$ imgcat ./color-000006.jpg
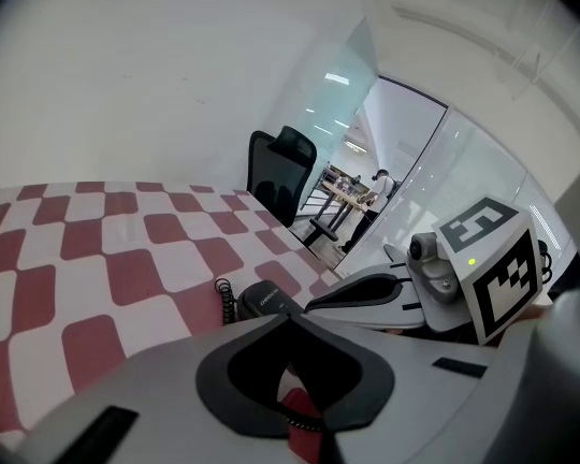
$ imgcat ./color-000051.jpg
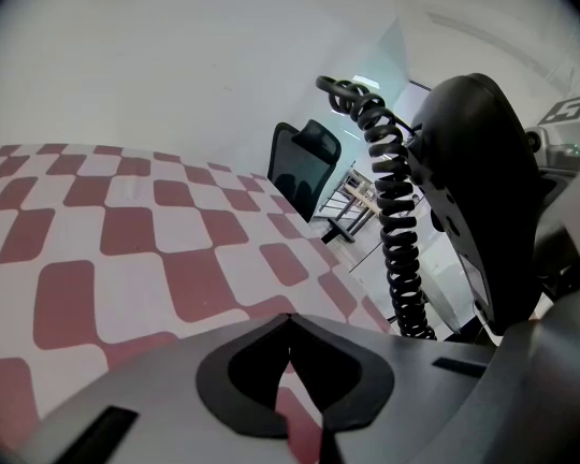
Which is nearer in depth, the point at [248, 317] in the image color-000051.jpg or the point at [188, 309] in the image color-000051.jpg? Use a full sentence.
Between the point at [248, 317] in the image color-000051.jpg and the point at [188, 309] in the image color-000051.jpg, the one closer to the camera is the point at [188, 309] in the image color-000051.jpg.

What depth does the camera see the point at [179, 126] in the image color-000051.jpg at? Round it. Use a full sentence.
From where the picture was taken, the point at [179, 126] in the image color-000051.jpg is about 0.66 meters away.

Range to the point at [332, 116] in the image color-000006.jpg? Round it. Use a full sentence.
The camera sees the point at [332, 116] in the image color-000006.jpg at a depth of 1.43 meters.

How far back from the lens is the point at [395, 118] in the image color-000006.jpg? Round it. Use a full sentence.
The point at [395, 118] in the image color-000006.jpg lies at roughly 1.96 meters from the camera.

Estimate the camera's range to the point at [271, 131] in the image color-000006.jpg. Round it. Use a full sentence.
Along the camera's viewing axis, the point at [271, 131] in the image color-000006.jpg is 1.12 meters out.

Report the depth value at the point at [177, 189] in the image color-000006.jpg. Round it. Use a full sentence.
The point at [177, 189] in the image color-000006.jpg appears at a camera distance of 0.36 meters.

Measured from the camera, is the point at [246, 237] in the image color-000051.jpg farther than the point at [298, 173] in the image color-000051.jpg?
no

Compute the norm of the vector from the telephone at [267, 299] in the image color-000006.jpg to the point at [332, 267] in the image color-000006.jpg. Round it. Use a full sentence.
The distance from the telephone at [267, 299] in the image color-000006.jpg to the point at [332, 267] in the image color-000006.jpg is 2.06 meters.

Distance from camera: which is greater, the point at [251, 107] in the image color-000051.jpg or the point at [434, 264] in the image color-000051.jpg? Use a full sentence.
Measured from the camera, the farther of the point at [251, 107] in the image color-000051.jpg and the point at [434, 264] in the image color-000051.jpg is the point at [434, 264] in the image color-000051.jpg.

